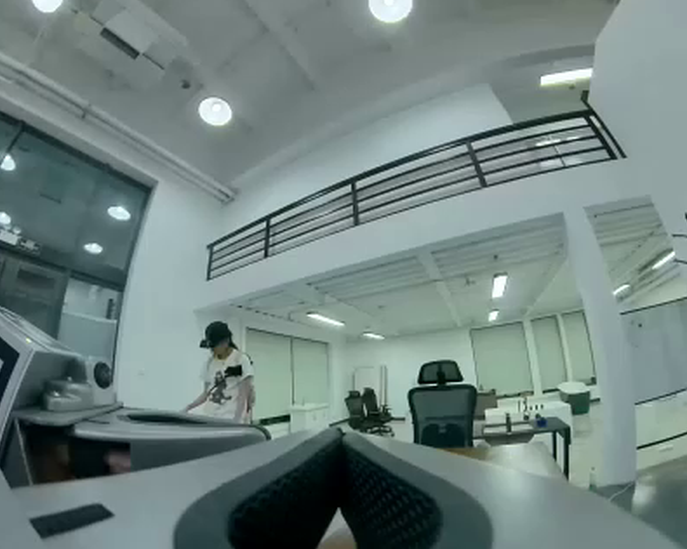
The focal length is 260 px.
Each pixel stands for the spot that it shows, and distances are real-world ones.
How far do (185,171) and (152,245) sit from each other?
1.613 metres

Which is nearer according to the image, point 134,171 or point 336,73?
point 336,73

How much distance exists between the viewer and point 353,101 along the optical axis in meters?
3.817

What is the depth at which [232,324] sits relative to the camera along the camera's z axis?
4958mm

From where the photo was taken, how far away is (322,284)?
13.006 feet

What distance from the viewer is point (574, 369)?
5.000m

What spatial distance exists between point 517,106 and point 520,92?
0.302 meters

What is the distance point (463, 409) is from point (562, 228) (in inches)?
75.59

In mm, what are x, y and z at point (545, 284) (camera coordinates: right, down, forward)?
(3586, 97, 4008)

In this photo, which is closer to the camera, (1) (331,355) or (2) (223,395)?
(2) (223,395)

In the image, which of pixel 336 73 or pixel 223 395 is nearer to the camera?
pixel 223 395

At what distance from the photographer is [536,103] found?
3.592m

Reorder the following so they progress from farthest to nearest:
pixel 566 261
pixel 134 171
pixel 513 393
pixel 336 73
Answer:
1. pixel 513 393
2. pixel 134 171
3. pixel 336 73
4. pixel 566 261

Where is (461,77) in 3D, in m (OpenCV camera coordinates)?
(1.655, -2.858, 3.162)

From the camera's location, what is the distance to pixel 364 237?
2891mm

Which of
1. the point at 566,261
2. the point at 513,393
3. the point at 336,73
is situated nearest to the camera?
the point at 566,261

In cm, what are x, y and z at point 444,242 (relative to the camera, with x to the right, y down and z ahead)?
(99.1, -32.9, 250.6)

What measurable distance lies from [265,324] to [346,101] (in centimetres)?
463.8

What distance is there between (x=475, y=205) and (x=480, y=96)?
6.741 ft

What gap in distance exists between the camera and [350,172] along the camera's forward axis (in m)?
3.694

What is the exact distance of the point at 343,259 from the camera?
9.682 ft

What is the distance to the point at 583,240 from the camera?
1810mm

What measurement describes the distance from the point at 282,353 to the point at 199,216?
3580 mm
